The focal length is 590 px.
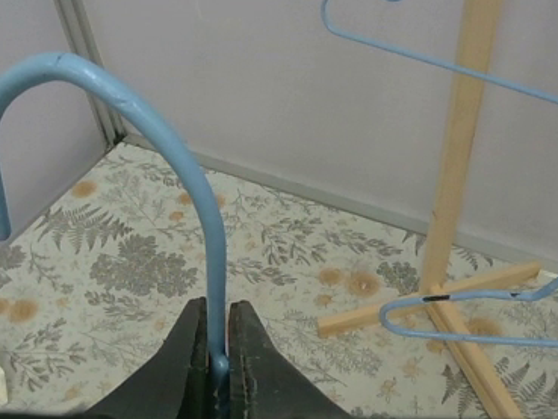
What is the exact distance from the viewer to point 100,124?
1017 mm

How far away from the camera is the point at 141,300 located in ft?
2.463

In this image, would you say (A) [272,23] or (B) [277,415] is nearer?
(B) [277,415]

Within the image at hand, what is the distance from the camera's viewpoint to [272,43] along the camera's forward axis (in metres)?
0.756

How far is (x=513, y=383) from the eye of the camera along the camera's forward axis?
63.8 cm

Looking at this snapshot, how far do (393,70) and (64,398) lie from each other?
536 mm

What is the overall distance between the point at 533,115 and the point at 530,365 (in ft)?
0.876

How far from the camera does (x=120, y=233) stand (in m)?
0.843

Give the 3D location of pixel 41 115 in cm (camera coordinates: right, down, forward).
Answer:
(-37.0, -14.6, 89.9)

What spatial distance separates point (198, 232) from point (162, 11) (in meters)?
0.306

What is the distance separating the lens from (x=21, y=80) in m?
0.096

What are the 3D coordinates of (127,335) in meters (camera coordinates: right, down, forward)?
(-0.187, 0.155, 0.711)

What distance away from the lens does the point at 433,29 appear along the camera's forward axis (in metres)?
0.648

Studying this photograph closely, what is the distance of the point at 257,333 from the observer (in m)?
0.118

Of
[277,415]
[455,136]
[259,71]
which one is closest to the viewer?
[277,415]

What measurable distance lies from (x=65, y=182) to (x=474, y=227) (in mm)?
635

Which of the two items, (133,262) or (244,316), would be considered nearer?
(244,316)

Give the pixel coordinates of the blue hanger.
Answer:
[212, 242]
